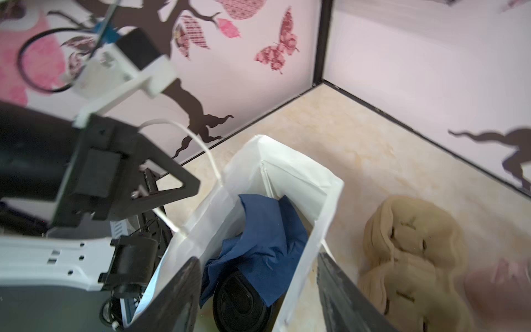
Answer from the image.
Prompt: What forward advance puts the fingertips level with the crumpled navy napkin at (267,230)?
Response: 0.121 meters.

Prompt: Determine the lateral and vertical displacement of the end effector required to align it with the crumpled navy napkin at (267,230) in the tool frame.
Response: Right by 0.010 meters / down by 0.102 meters.

